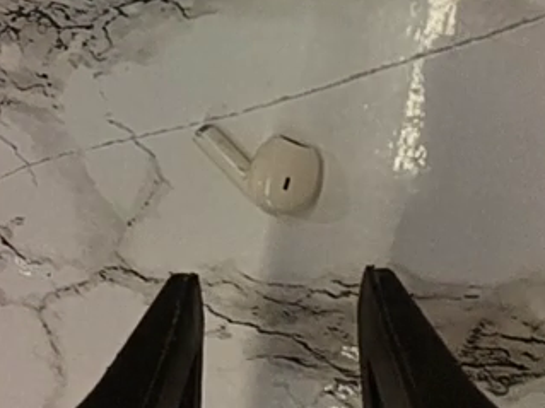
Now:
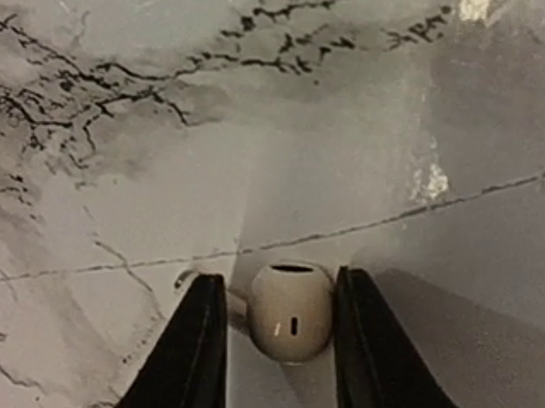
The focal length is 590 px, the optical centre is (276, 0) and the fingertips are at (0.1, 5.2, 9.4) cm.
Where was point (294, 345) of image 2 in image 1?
[286, 199]
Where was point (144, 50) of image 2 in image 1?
out of view
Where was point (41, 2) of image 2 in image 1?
out of view
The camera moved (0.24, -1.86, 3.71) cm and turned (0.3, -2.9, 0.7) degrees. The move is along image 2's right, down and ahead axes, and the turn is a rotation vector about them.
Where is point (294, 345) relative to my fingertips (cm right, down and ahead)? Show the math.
Match in image 1: (286, 199)
Lens distortion: too large to triangulate
Estimated depth ≈ 8.8 cm
Right of the camera ≈ 0.3 cm
Down from the camera ≈ 5.8 cm
Offset = (right, down, depth) - fingertips = (0.3, 5.8, 8.8) - (0.1, 5.2, 9.4) = (0.2, 0.6, -0.6) cm
If I closed now, would that point be between the fingertips? yes
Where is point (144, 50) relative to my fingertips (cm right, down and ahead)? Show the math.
Match in image 1: out of view, so can't triangulate
Estimated depth ≈ 11.6 cm
Right of the camera = (x - centre x) * depth / focal length = (144 - 276) * 11.6 / 590 = -2.6 cm
Down from the camera = (y - centre y) * depth / focal length = (50 - 0) * 11.6 / 590 = 1.0 cm
Offset = (right, down, depth) - fingertips = (-2.6, 1.0, 11.6) - (0.1, 5.2, 9.4) = (-2.7, -4.2, 2.2) cm
If I closed now, would that point be between the fingertips? no
